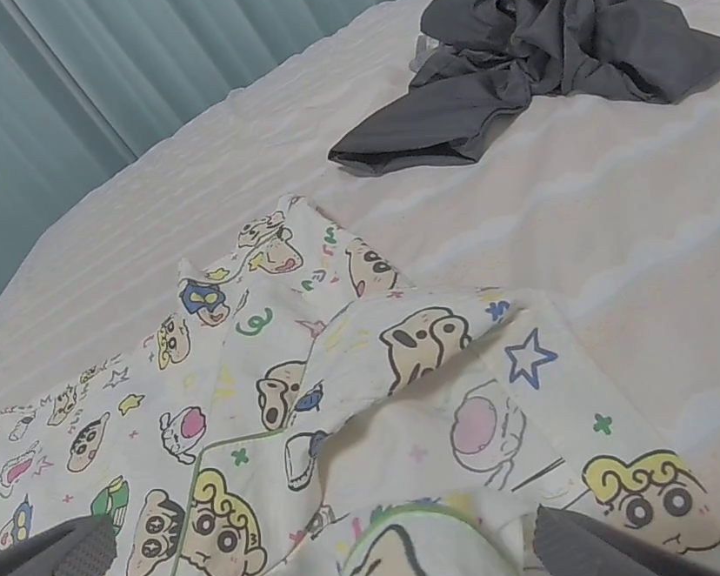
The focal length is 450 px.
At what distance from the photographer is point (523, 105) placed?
0.346 m

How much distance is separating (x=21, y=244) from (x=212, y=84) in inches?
39.27

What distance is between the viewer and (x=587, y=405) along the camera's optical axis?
162mm

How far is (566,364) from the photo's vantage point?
178mm

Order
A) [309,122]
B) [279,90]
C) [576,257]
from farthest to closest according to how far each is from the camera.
1. [279,90]
2. [309,122]
3. [576,257]

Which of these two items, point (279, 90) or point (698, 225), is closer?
point (698, 225)

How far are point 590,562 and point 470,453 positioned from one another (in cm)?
10.5

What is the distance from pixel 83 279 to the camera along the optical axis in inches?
24.12

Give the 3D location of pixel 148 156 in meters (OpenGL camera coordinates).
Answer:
(-0.567, 0.360, -1.109)

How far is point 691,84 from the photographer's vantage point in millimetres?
257

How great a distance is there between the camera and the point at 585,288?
20.5 cm

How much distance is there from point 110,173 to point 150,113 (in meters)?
0.262

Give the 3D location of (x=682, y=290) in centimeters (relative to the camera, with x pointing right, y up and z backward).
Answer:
(14.4, -0.1, -17.9)

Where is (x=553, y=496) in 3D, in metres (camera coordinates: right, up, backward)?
(0.071, -0.074, -0.149)

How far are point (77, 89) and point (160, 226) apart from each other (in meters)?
1.068

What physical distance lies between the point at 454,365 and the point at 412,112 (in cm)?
24.5

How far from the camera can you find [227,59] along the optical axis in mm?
1313

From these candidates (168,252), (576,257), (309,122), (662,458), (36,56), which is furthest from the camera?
(36,56)

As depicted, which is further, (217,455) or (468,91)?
(468,91)

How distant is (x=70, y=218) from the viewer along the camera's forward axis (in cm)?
111.0

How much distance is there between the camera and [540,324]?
7.75 inches

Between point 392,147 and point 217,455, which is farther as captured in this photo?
point 392,147
